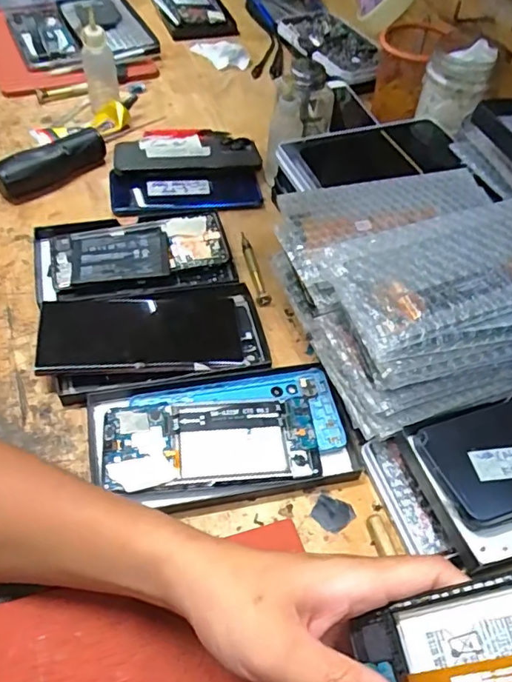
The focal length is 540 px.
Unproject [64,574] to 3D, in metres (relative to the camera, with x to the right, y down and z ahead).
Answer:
(-0.107, 0.131, 0.288)

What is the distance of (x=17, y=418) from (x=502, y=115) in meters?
0.461

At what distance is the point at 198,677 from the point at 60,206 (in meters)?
0.450

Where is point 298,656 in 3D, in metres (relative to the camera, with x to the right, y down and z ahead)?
(0.019, 0.139, 0.223)

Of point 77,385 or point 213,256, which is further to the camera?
point 213,256

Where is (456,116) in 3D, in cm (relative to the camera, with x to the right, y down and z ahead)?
(20.5, -22.5, 58.5)

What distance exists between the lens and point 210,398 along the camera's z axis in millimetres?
417

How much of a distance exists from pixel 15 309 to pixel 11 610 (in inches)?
9.95

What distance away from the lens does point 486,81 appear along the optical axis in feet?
1.823

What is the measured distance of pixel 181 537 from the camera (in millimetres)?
276

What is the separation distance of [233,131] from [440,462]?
467mm

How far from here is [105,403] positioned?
0.411m

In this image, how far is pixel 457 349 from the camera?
0.354 metres

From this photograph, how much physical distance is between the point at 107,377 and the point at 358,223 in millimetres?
231

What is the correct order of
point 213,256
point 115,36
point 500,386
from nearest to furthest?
1. point 500,386
2. point 213,256
3. point 115,36

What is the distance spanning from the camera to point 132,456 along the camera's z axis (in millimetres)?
375

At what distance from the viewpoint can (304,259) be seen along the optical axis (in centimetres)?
41.6

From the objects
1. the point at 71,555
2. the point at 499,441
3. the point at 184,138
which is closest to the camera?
the point at 71,555

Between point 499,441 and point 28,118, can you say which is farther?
point 28,118

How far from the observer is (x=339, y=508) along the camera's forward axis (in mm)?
379

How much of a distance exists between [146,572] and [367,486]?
0.185 metres

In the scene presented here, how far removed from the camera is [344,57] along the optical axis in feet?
2.482
